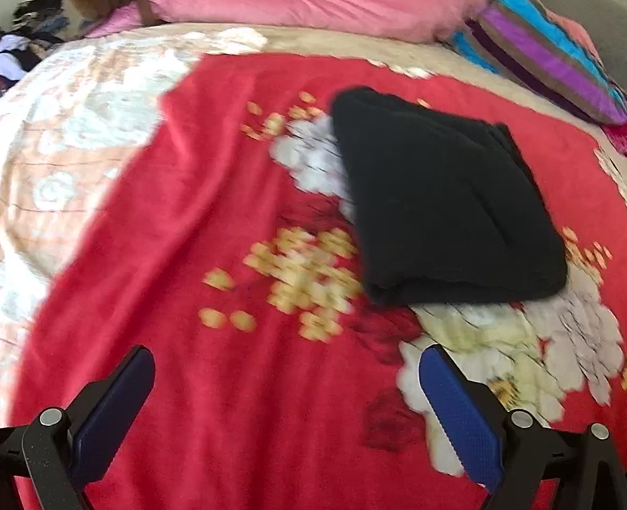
1. Can you see a red flowered blanket? Yes or no?
yes
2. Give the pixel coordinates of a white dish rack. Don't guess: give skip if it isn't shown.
skip
3. What's the distance to pixel 551,386 from the camera position? No need to be exact.
19 cm
